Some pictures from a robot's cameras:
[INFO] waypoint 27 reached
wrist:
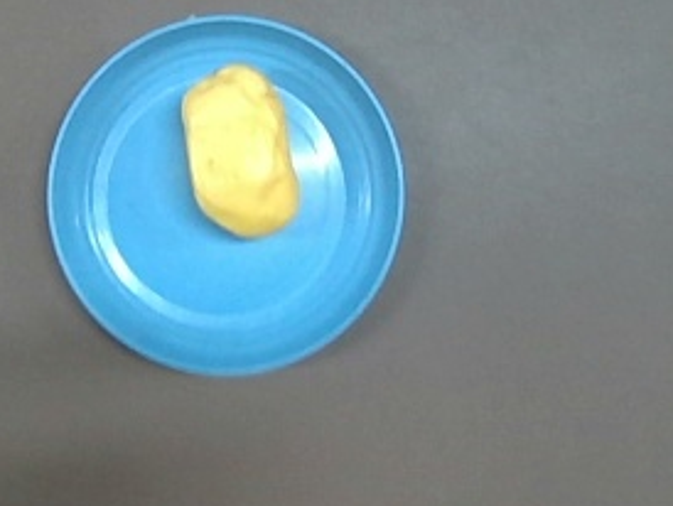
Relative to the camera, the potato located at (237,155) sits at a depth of 50.7 centimeters.
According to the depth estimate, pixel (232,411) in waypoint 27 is 55.9 centimeters from the camera.
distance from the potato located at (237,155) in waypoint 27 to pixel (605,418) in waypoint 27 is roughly 26.6 centimeters
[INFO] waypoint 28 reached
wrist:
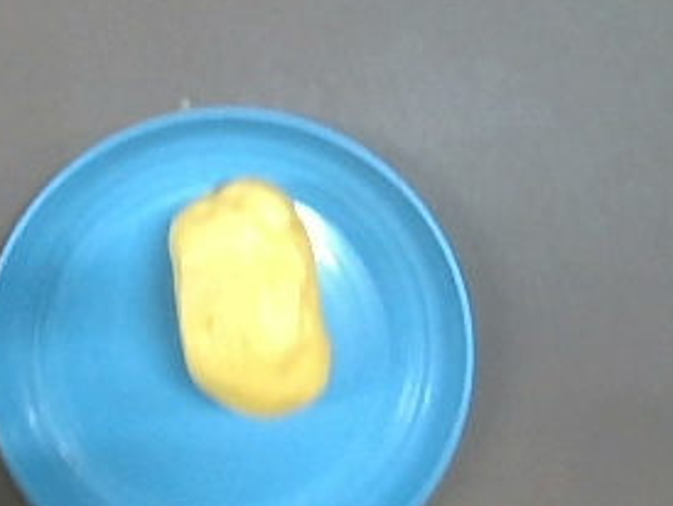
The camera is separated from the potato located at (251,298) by 35.9 centimeters.
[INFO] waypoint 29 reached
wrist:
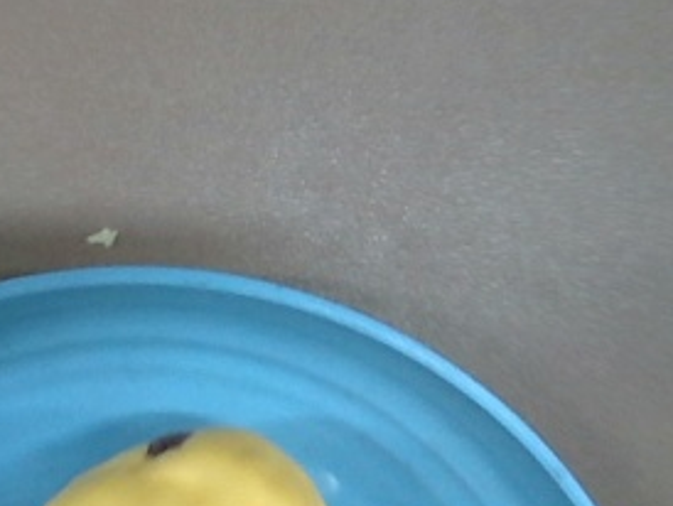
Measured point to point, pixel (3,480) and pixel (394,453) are 7.4 centimeters apart.
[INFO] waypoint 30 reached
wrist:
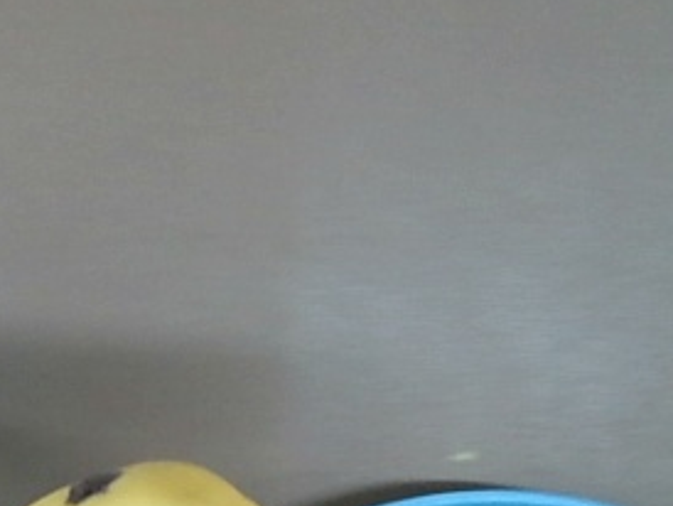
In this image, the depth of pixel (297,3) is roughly 26.8 centimeters.
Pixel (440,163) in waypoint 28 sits 40.7 centimeters from the camera.
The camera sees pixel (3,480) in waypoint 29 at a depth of 17.2 centimeters.
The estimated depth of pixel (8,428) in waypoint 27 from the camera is 54.9 centimeters.
